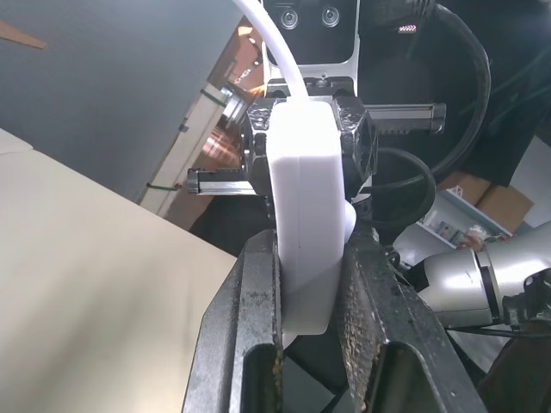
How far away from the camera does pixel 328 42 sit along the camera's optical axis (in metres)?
0.157

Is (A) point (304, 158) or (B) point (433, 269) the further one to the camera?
(B) point (433, 269)

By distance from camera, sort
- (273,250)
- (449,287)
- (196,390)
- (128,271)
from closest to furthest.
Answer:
(196,390)
(273,250)
(449,287)
(128,271)

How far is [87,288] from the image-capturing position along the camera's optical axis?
362 mm

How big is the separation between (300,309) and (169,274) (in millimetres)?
425

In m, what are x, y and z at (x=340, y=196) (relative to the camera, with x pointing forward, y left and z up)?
(0.071, -0.014, 0.002)

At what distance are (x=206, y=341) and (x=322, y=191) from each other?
0.036 metres

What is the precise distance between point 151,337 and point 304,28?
1.057 feet

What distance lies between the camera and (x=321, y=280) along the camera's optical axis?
0.259 feet

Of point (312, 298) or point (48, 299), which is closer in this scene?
point (312, 298)

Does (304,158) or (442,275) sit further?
(442,275)

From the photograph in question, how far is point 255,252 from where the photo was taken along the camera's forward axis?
77 millimetres

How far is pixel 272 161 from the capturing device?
2.65 inches

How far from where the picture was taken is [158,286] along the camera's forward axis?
0.432 meters

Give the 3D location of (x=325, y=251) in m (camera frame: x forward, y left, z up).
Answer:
(0.076, -0.011, -0.010)

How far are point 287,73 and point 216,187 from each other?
0.089 meters

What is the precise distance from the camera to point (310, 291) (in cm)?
8.0

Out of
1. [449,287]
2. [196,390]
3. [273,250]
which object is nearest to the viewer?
[196,390]

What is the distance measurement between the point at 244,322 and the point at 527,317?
29.5 centimetres

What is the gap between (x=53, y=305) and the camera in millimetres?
317

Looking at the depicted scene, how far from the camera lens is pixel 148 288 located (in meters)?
0.419

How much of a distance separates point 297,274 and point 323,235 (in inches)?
0.46

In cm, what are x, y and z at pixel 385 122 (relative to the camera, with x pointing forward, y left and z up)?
(15.6, -5.1, 3.9)
